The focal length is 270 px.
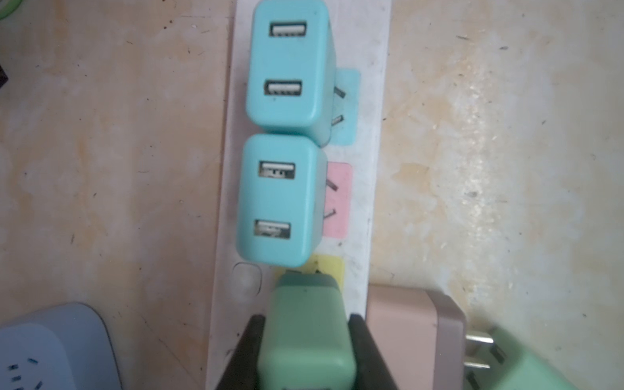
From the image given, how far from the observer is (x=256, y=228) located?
0.089 metres

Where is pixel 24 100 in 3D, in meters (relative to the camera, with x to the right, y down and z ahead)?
(-0.206, -0.064, 0.184)

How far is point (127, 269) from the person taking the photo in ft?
0.590

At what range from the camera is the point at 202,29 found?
16.5 cm

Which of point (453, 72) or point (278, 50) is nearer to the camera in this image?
point (278, 50)

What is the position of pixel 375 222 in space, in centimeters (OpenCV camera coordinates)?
(3.7, 1.4, 15.7)

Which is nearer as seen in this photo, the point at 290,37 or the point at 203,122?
the point at 290,37

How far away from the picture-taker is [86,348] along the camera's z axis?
166 millimetres

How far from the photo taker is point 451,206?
0.497ft

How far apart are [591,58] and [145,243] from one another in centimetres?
27.6

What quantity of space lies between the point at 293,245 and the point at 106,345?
176 millimetres

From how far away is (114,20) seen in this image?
0.565ft

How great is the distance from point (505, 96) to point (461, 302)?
10.8 centimetres

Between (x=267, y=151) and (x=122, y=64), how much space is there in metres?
0.158

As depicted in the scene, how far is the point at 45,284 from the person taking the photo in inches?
7.44

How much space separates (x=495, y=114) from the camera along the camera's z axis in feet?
0.478

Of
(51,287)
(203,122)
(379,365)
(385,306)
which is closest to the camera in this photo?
(379,365)
